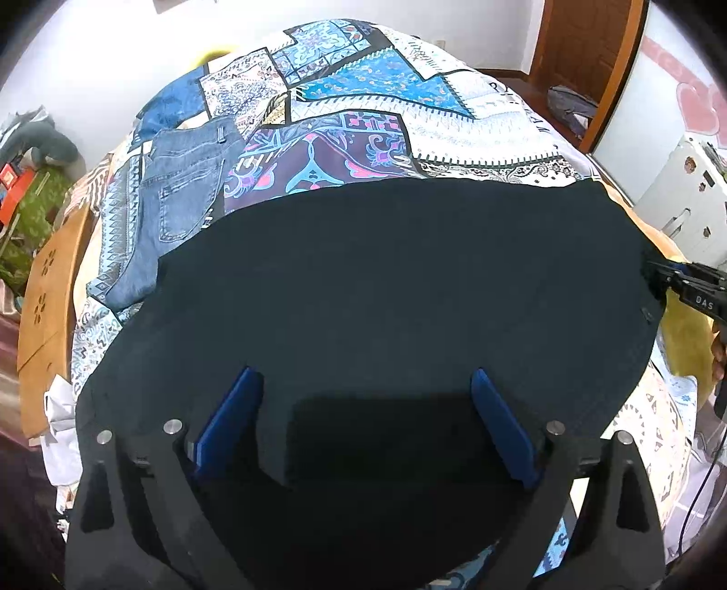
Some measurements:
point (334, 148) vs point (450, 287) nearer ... point (450, 287)
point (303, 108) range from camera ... 26.0 centimeters
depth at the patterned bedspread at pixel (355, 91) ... 28.2 centimeters
